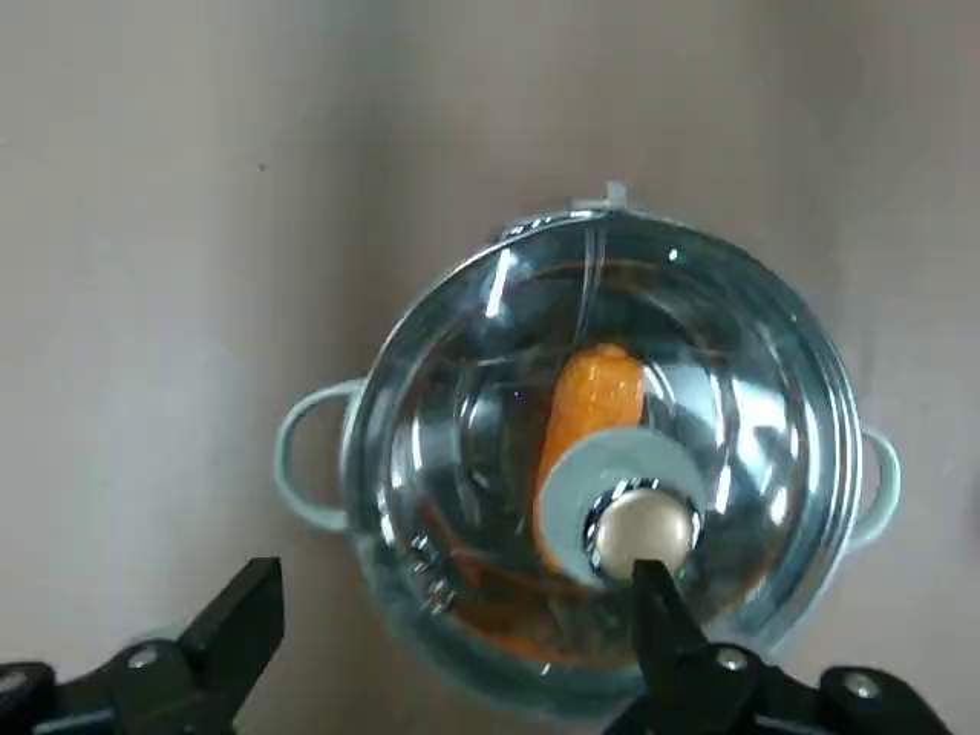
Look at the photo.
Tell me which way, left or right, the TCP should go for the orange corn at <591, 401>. right
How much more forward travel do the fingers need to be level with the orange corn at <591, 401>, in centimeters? 17.1
